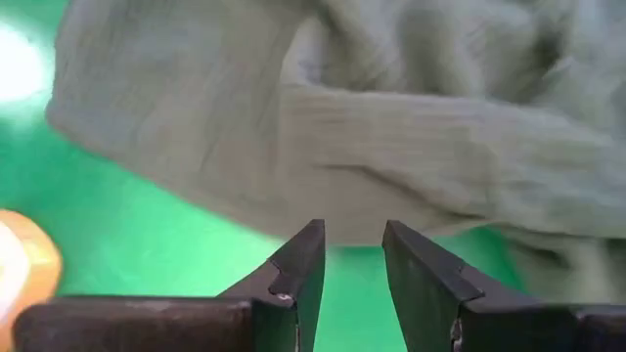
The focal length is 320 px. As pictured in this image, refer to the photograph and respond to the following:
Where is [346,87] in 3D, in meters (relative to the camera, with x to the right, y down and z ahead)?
(0.016, -0.047, 0.161)

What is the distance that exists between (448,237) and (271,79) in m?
0.118

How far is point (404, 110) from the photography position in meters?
0.132

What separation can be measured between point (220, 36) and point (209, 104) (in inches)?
1.60

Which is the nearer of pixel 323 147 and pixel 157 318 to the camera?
pixel 157 318

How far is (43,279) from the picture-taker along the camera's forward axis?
156 mm

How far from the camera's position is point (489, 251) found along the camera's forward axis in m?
0.143

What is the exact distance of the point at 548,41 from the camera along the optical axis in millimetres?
147

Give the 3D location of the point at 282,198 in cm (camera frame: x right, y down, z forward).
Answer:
(-1.6, 1.0, 15.5)

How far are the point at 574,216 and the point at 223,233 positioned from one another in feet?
0.509

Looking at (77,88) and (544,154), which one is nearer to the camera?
(544,154)

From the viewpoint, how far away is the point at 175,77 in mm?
183

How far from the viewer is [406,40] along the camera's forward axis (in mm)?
158

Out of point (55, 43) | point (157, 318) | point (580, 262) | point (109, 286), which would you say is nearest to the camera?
point (157, 318)

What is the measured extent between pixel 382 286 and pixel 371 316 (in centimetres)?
1.4

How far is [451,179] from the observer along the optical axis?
0.434 ft

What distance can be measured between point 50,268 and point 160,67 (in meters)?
0.122

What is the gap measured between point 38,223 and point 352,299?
17.8cm

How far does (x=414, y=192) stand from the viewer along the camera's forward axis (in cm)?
13.8

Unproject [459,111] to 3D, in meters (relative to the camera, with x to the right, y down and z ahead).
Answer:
(0.059, -0.028, 0.129)

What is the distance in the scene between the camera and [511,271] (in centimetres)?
14.0

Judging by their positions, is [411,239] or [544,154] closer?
[411,239]

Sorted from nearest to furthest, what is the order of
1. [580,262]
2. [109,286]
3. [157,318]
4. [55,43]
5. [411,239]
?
[157,318] < [411,239] < [580,262] < [109,286] < [55,43]
